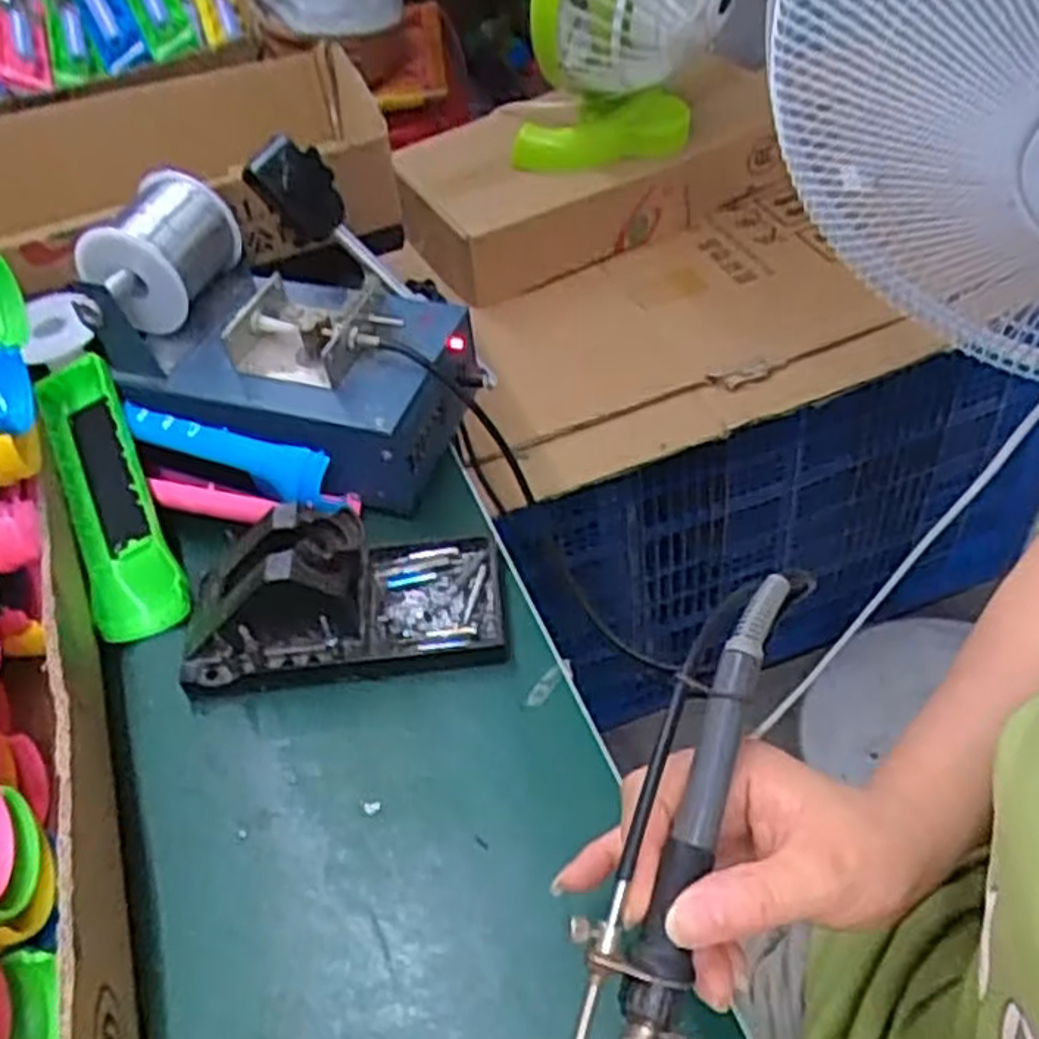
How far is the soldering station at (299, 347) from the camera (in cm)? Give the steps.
Edges: (80, 238), (464, 408)
True size ~ 24.0 cm
Size in pixels = sqrt((464 - 80)**2 + (408 - 238)**2) = 420 px
Focal length ~ 960 px
Distance = focal length * true size / size in pixels = 960 * 24.0 / 420 = 54.9 cm
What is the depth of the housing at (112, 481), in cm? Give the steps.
Edges: (76, 359), (150, 638)
True size ~ 15.5 cm
Size in pixels = sqrt((150 - 76)**2 + (638 - 359)**2) = 289 px
Distance = focal length * true size / size in pixels = 960 * 15.5 / 289 = 51.5 cm
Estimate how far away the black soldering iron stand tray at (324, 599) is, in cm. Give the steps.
Edges: (187, 624), (502, 587)
True size ~ 15.7 cm
Size in pixels = sqrt((502 - 187)**2 + (624 - 587)**2) = 317 px
Distance = focal length * true size / size in pixels = 960 * 15.7 / 317 = 47.5 cm
